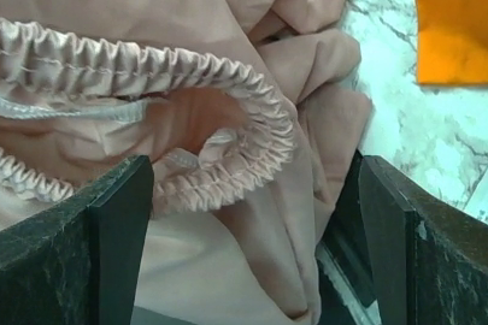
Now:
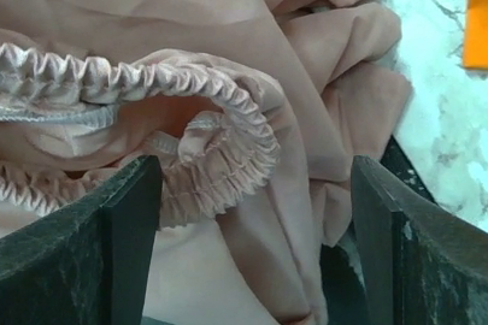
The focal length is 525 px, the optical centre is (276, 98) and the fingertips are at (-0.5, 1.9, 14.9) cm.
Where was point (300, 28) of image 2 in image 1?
[269, 53]
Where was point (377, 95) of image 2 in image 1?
[342, 113]
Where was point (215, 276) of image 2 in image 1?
[226, 272]
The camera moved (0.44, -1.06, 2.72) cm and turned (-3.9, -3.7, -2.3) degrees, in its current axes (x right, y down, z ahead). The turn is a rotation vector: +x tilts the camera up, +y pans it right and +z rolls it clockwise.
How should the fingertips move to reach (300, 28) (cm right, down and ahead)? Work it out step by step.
In image 1: (269, 53)
Lens distortion: small, but the shift is too small to rely on once the turn is undone
Estimated depth: about 34.1 cm
Right of the camera = (x - centre x) * depth / focal length = (300 - 276) * 34.1 / 525 = 1.6 cm
Down from the camera = (y - centre y) * depth / focal length = (28 - 98) * 34.1 / 525 = -4.5 cm
Offset = (right, down, depth) - fingertips = (1.6, -4.5, 34.1) - (-0.5, 1.9, 14.9) = (2.1, -6.4, 19.2) cm
Between the fingers? no
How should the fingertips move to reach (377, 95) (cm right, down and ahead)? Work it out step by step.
In image 1: (342, 113)
Lens distortion: small
Without the rotation = (342, 113) rotated by (3.9, 3.7, 2.3) degrees = (377, 81)
Parallax in y = 81 - 95 = -14 px
Pixels from centre = 81 - 98 = -17 px
Depth = (focal length * move down - pixels from centre * move ahead) / parallax = (525 * (-1.06) - (-17) * 2.72) / (-14) = (-556.5 - (-46.24)) / (-14) = -510.26 / (-14) = 36.4 cm
Right of the camera = (x - centre x) * depth / focal length = (377 - 276) * 36.4 / 525 = 7.0 cm
Down from the camera = (y - centre y) * depth / focal length = (95 - 98) * 36.4 / 525 = -0.2 cm
Offset = (right, down, depth) - fingertips = (7.0, -0.2, 36.4) - (-0.5, 1.9, 14.9) = (7.5, -2.1, 21.5) cm
Between the fingers? no
